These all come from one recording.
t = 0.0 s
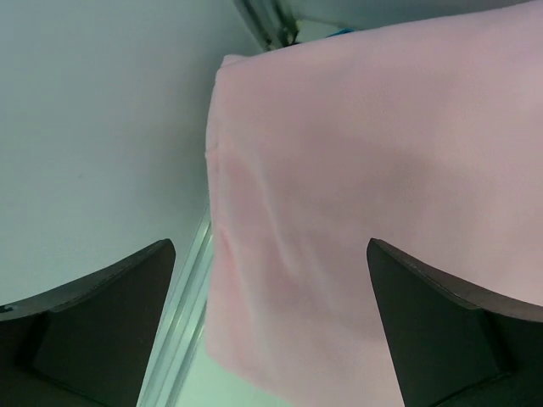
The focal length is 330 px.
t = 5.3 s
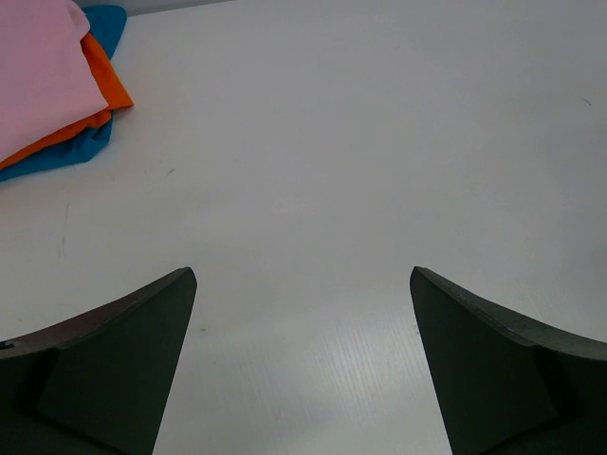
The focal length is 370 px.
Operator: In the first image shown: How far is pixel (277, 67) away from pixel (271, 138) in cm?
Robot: around 4.0 centimetres
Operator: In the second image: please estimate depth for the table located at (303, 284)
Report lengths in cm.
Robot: around 38.0 centimetres
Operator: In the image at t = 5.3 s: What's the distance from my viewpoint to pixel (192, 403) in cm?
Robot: around 33.6 centimetres
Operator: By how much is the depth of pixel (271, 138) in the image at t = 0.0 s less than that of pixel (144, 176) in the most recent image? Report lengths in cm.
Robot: 21.6 centimetres
